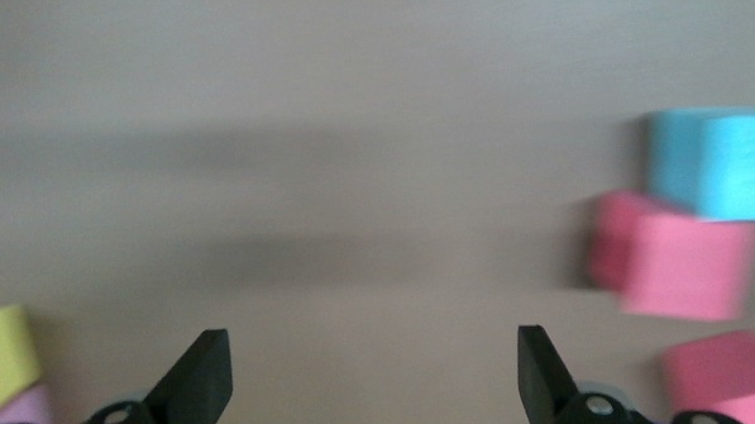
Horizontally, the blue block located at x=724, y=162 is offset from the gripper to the right.
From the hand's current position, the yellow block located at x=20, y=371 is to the left.
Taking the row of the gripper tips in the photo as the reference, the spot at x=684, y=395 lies below it.
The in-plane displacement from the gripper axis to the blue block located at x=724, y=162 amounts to 19 cm right and 4 cm up.
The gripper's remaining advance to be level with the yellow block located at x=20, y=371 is 17 cm.
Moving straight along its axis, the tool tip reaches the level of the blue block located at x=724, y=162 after 11 cm.
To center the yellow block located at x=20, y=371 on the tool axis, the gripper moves 26 cm left and 11 cm down.
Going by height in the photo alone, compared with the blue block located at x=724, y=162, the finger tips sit lower.
